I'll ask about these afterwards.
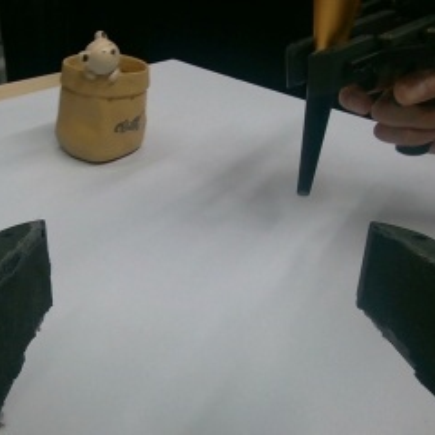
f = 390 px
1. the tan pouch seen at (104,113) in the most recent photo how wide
7.3 centimetres
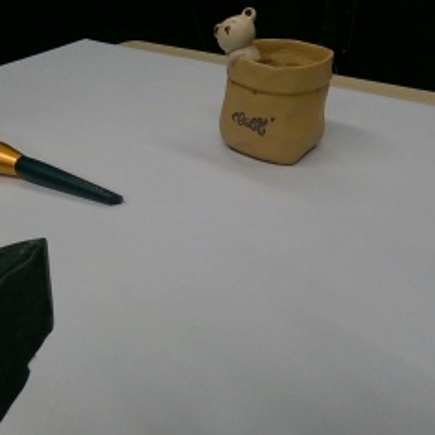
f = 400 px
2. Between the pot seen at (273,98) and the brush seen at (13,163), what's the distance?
20.7 centimetres
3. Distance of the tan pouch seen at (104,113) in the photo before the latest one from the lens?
32.5 centimetres
